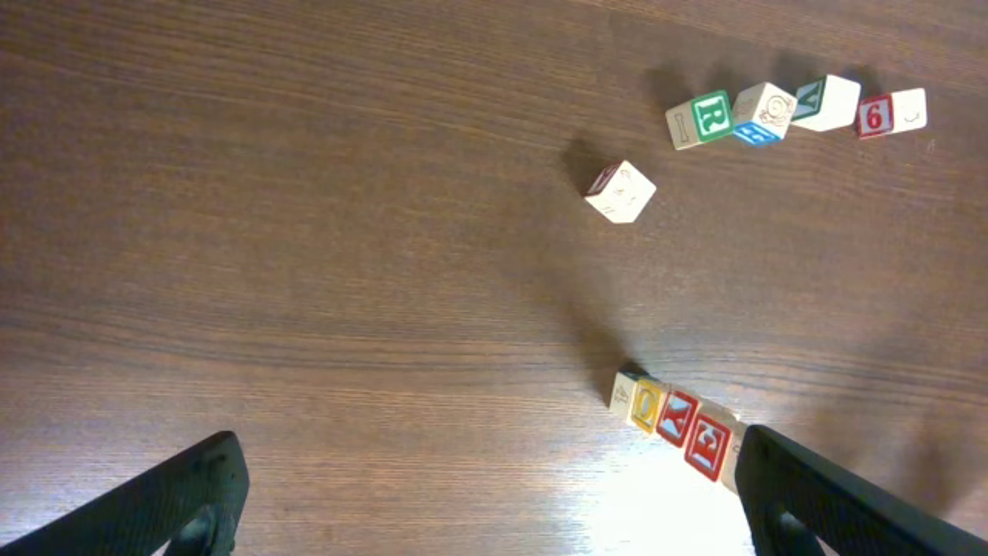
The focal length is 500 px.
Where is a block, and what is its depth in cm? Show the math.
Position in the image: (622, 190)
Edge pixels: (599, 175), (641, 209)
Span in the image = sqrt((641 - 599)^2 + (209 - 175)^2) = 54 px
Physical span ≈ 3.7 cm
Depth = focal length * physical span / span in the image = 500 * 3.7 / 54 = 34.3 cm
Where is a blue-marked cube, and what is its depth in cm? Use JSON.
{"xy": [752, 133], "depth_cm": 36.5}
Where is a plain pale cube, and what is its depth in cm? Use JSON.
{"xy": [763, 105], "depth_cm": 34.9}
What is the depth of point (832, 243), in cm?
40.8
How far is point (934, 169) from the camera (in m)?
0.425
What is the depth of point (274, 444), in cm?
32.5
